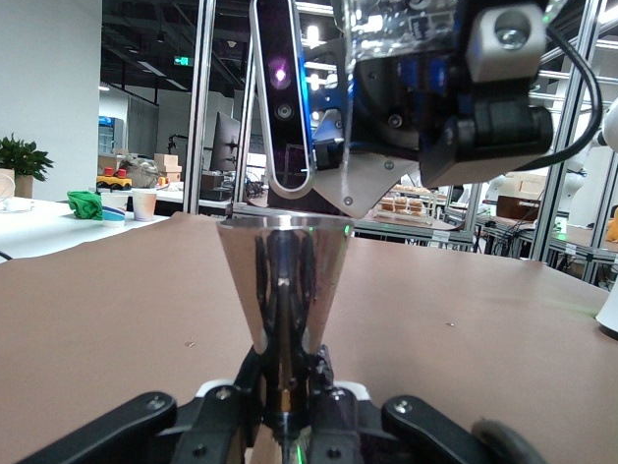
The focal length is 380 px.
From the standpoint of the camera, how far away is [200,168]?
4.121 ft

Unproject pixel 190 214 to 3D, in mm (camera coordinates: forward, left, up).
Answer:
(1263, 393, 57)

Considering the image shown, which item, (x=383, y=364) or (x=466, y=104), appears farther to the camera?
(x=383, y=364)

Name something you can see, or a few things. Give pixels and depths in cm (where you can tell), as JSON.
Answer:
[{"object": "beaker", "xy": [393, 24]}, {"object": "metal cup", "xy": [281, 279], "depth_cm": 11.4}]

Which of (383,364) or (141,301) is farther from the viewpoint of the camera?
(141,301)

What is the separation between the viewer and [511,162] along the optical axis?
171mm

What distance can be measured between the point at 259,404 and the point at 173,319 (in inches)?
14.21

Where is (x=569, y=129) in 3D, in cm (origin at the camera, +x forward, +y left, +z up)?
(114.9, -79.6, 31.4)

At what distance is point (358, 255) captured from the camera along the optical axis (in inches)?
38.58

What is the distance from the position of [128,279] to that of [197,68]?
83.7 cm

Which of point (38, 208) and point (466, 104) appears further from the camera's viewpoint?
point (38, 208)

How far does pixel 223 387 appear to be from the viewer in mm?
121

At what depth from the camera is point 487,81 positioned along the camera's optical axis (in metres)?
0.158

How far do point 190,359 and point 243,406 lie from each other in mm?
286

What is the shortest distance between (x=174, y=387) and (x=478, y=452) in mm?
294

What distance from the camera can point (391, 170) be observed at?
247 mm

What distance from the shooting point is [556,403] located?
0.375 metres

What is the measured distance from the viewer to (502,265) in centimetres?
109.3
